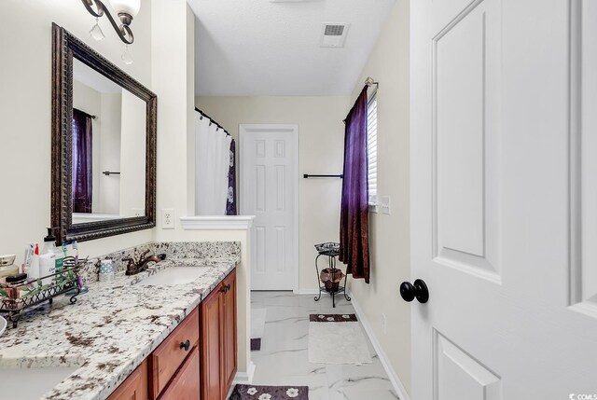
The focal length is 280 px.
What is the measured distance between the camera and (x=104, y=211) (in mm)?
1443

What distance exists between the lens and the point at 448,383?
668 millimetres

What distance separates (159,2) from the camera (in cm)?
186

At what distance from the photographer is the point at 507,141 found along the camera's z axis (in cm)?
51

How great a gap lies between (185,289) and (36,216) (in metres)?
0.62

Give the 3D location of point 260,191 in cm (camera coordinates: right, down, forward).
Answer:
(-50, -11, 373)

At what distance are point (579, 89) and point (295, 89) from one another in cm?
319

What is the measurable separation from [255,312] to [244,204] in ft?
4.43

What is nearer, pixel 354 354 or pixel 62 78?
pixel 62 78

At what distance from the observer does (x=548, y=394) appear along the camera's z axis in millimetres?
437

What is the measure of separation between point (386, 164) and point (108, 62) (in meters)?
1.76

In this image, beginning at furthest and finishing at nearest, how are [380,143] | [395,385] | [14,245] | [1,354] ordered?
[380,143]
[395,385]
[14,245]
[1,354]

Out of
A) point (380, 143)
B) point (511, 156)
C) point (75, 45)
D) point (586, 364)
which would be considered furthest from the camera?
point (380, 143)

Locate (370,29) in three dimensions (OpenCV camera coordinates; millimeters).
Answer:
(545, -1287, 2141)

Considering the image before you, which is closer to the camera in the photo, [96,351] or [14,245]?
[96,351]

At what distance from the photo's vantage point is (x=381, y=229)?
219 cm

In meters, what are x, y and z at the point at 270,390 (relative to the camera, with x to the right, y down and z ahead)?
(-0.18, 1.23, 1.83)

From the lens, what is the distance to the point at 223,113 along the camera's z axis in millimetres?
3654

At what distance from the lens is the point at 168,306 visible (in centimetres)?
102

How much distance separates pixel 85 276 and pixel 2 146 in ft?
2.01

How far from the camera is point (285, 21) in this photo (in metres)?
2.04

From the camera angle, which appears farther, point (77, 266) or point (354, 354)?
point (354, 354)

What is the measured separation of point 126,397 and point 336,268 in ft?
10.2
